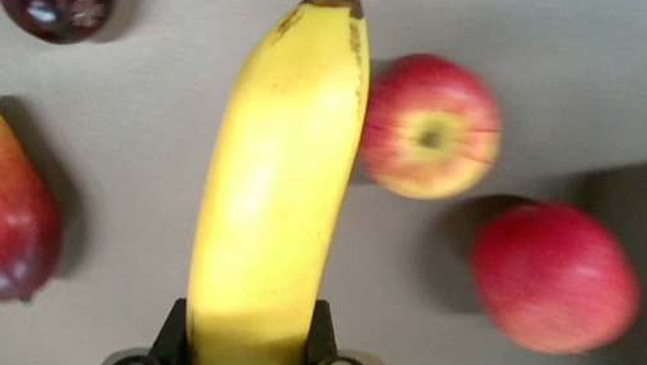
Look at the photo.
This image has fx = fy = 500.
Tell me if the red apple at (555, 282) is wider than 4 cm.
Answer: yes
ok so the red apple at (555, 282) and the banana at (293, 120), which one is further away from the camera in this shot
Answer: red apple
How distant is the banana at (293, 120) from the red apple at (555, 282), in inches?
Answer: 7.6
